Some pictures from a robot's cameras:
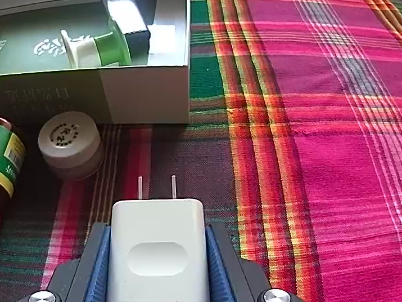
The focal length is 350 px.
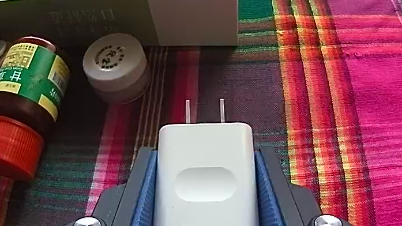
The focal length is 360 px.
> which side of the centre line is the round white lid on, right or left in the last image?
Left.
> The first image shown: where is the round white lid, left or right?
Left.
